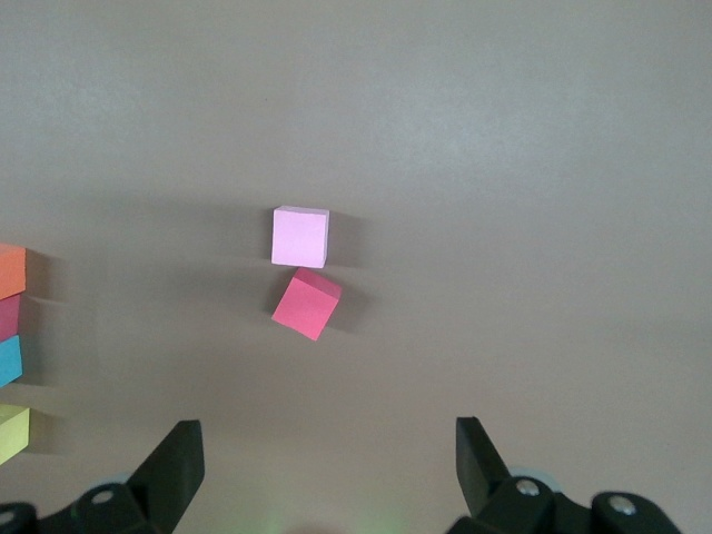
<question>If a robot asked for the item further right, in the camera's view, chose wrongly, which did it take, the pink block located at [309, 299] or the yellow block located at [18, 442]?</question>
<answer>the yellow block</answer>
<question>Which should a helper touch first if told to work through the objects from right to left in this photo, the pink block located at [309, 299] or the orange block located at [13, 255]?</question>
<answer>the pink block</answer>
<question>If a hand at the photo's centre reaches for the yellow block located at [18, 442], does it go left or right?</question>
<answer>left</answer>
<question>Does hugging the left side of the frame give more or less clearance from the red block located at [8, 305] than hugging the right side?</question>
<answer>less</answer>
<question>If you pull the orange block located at [13, 255] toward the centre of the photo, on which side of it are you, left or right?</question>
<answer>right</answer>
